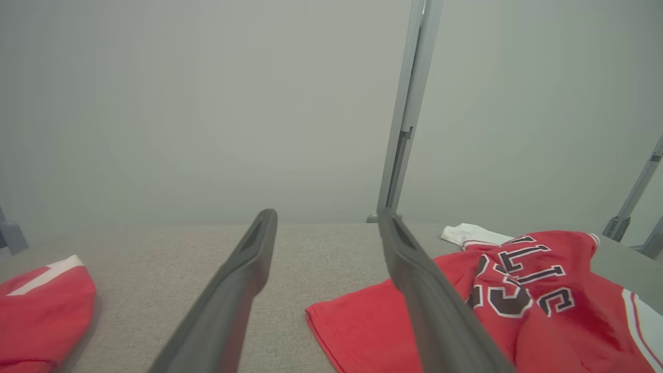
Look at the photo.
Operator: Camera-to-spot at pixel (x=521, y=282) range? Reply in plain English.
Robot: Maybe 11.1 inches.
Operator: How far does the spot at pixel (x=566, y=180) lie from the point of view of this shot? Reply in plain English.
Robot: About 32.2 inches from the camera.
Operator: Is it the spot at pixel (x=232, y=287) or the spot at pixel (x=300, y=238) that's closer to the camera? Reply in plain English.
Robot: The spot at pixel (x=232, y=287) is closer to the camera.
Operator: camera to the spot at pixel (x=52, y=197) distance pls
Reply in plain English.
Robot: I'd estimate 22.1 inches.
